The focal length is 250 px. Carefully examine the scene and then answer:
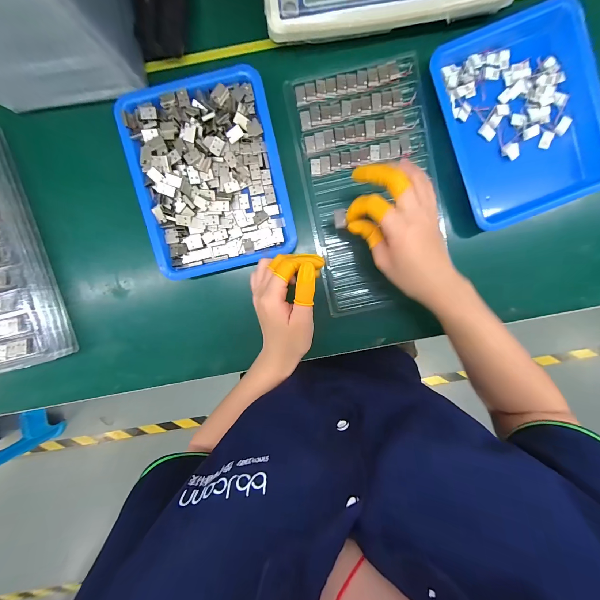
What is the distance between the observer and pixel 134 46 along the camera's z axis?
10.99 inches

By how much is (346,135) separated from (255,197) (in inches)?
5.33

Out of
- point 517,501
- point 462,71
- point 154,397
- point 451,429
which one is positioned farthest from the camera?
point 154,397

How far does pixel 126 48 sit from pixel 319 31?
0.678 ft

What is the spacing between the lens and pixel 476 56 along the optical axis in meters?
0.295

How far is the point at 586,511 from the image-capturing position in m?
0.157

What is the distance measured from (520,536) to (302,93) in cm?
43.4

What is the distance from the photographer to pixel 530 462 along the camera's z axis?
18.4 centimetres

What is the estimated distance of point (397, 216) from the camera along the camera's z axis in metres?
0.228

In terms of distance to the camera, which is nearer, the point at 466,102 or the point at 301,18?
the point at 301,18

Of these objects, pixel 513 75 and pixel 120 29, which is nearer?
pixel 120 29

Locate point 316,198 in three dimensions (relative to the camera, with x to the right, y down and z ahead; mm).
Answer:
(21, -128, 321)

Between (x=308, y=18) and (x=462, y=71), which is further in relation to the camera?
(x=462, y=71)

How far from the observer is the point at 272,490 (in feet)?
0.584

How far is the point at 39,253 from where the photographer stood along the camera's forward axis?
322 millimetres

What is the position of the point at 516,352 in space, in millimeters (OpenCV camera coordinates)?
(236, 57, 276)

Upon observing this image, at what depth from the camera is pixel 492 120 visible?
12.09 inches

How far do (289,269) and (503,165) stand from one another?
30.5cm

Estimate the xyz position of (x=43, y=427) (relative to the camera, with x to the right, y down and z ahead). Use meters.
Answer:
(-1.107, 0.550, 1.090)

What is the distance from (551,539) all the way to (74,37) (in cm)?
52.5

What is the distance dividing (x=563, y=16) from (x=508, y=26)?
60 mm

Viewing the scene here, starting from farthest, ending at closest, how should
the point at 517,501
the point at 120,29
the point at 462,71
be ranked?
the point at 462,71, the point at 120,29, the point at 517,501

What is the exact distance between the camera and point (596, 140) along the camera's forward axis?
29.6cm
